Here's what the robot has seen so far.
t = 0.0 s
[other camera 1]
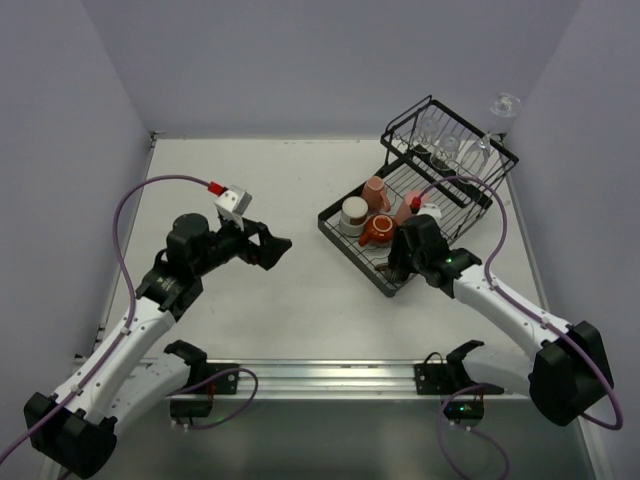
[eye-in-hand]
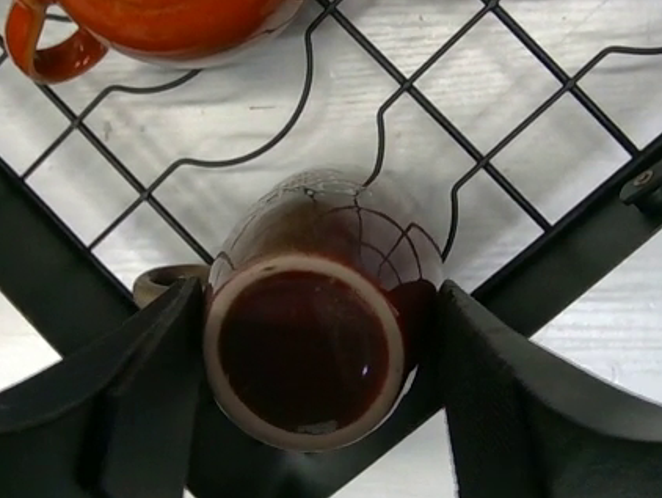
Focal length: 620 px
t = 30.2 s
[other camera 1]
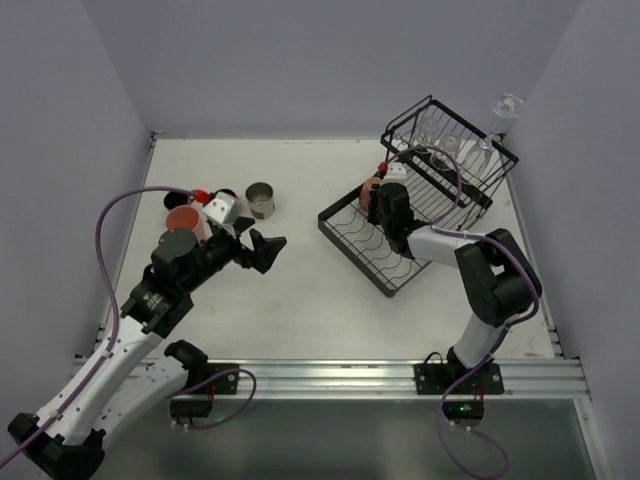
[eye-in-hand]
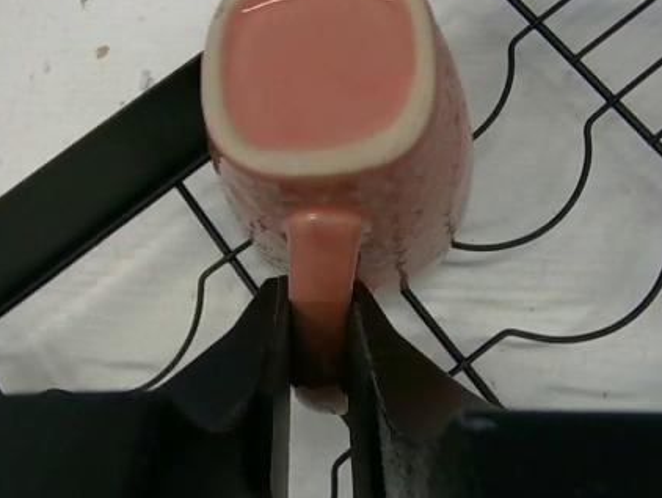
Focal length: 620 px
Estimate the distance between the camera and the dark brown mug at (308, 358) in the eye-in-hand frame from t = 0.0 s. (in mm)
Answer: 126 millimetres from the camera.
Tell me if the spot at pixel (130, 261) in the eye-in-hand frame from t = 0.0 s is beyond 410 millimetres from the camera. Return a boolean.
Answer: false
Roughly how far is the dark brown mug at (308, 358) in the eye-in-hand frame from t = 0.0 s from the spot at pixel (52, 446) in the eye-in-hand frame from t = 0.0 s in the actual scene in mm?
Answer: That's roughly 65 millimetres.
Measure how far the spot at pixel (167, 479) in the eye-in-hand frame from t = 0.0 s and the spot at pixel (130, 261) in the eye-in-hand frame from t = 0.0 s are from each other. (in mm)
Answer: Around 148 millimetres, point to point.
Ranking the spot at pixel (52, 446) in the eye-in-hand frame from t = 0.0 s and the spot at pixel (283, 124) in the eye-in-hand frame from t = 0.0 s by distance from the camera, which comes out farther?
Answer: The spot at pixel (283, 124) in the eye-in-hand frame from t = 0.0 s is the more distant one.
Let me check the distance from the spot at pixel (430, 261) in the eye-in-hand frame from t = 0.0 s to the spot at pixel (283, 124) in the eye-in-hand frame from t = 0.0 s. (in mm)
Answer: I'd say 96 millimetres.
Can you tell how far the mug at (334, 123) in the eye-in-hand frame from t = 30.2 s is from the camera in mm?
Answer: Estimated at 107 millimetres.
